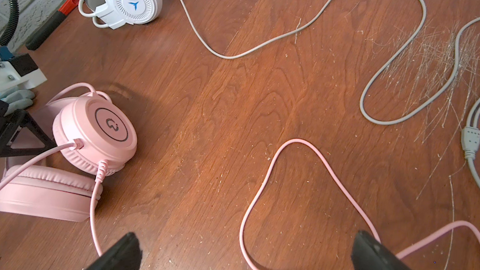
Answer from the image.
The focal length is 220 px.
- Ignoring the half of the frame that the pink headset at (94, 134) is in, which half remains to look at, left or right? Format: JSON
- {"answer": "right"}
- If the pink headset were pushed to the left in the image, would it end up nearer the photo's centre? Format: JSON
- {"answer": "no"}
